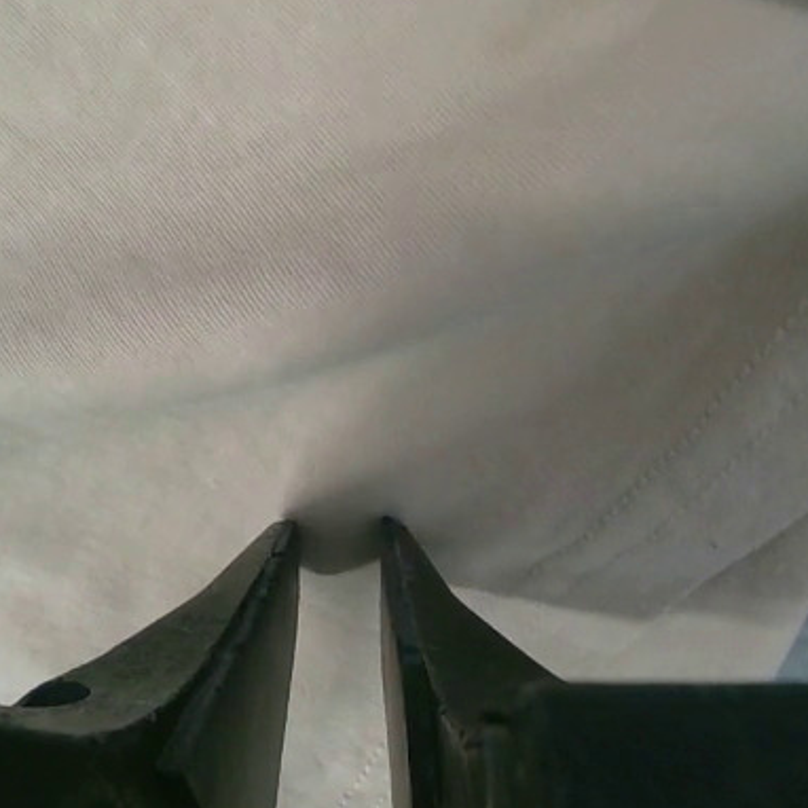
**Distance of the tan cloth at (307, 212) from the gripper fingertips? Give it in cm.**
That's about 5.9 cm.

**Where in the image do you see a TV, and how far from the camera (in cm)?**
No TV in view, so I can't say.

